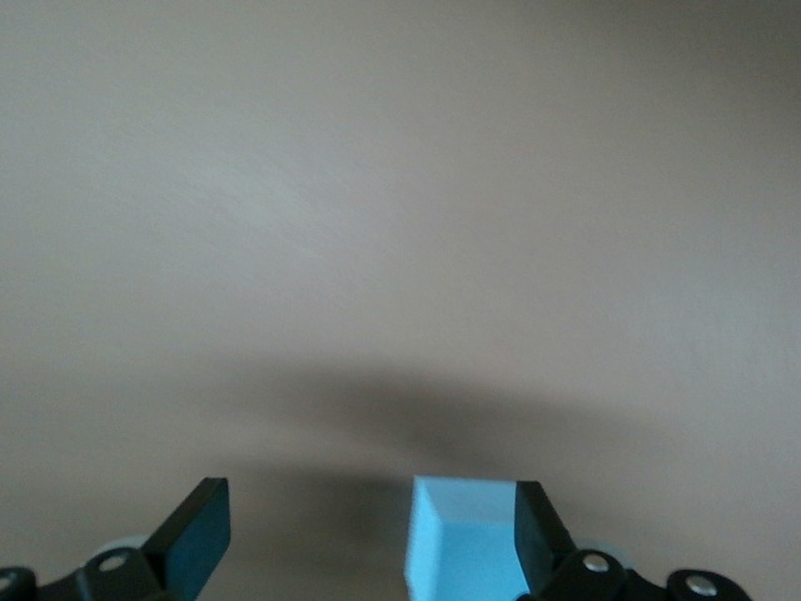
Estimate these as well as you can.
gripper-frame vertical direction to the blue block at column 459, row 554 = down
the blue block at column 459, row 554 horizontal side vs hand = right
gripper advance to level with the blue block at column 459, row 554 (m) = 0.021
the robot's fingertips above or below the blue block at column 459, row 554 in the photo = above
